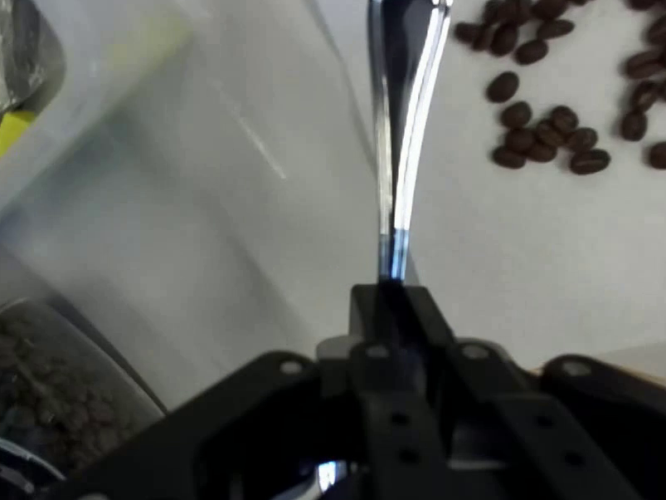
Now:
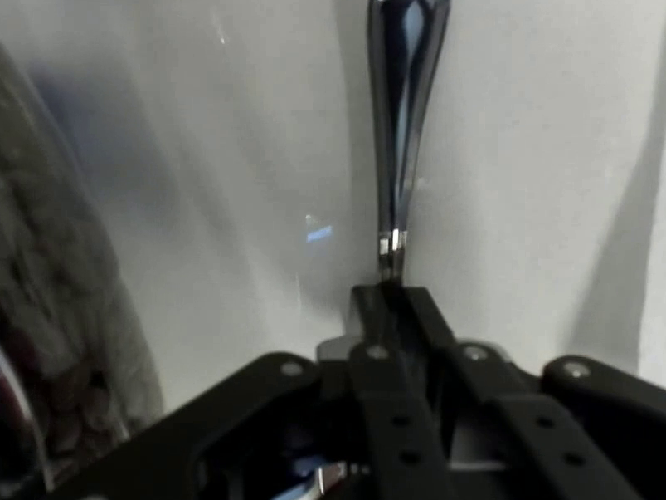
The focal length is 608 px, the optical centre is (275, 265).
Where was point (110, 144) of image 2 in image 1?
[113, 320]
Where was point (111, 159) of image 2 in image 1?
[116, 329]
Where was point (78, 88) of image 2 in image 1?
[83, 296]
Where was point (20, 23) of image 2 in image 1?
[40, 273]
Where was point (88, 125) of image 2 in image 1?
[97, 315]
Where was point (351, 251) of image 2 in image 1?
[267, 336]
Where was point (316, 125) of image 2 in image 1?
[214, 273]
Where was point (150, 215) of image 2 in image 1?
[151, 353]
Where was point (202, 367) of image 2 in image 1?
hidden
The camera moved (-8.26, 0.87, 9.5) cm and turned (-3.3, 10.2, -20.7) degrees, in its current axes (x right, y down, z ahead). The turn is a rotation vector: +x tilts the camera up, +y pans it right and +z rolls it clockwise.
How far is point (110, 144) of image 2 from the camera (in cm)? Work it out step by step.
Same point in image 1: (113, 320)
Lens distortion: small
With the camera's turn undone = (113, 320) rotated by (3.3, -10.2, 20.7) degrees = (-11, 203)
Disparity in x = -11 - 110 = -121 px
Pixels from centre = -11 - 275 = -286 px
Depth = (focal length * move right - pixels from centre * move ahead) / disparity = (608 * (-8.26) - (-286) * 9.5) / (-121) = (-5022.08 - (-2717)) / (-121) = -2305.08 / (-121) = 19.1 cm
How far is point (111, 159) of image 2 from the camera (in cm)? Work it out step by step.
Same point in image 1: (116, 329)
Lens distortion: small
With the camera's turn undone = (116, 329) rotated by (3.3, -10.2, 20.7) degrees = (-11, 213)
Disparity in x = -11 - 111 = -122 px
Pixels from centre = -11 - 275 = -286 px
Depth = (focal length * move right - pixels from centre * move ahead) / disparity = (608 * (-8.26) - (-286) * 9.5) / (-122) = (-5022.08 - (-2717)) / (-122) = -2305.08 / (-122) = 18.9 cm
